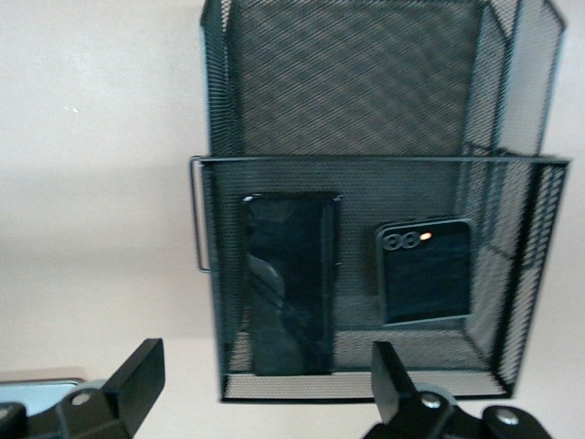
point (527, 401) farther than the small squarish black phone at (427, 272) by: 21.4 cm
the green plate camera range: not in this picture
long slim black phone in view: 1
